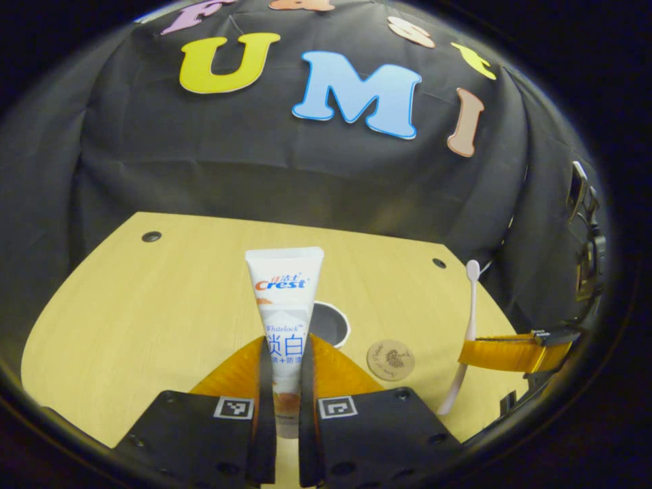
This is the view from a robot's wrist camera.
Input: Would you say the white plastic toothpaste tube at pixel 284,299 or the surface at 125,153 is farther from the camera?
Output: The surface at 125,153 sits farther back.
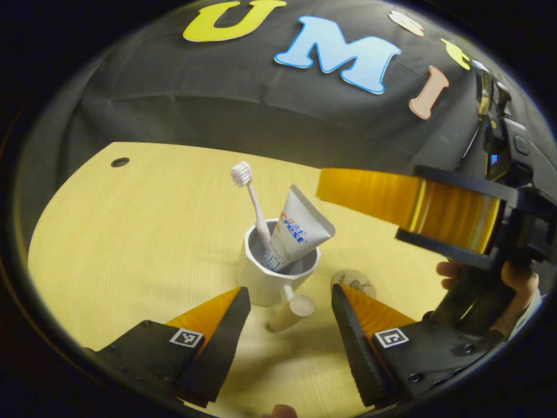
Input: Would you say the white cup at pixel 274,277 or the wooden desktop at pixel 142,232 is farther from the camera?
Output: The wooden desktop sits farther back.
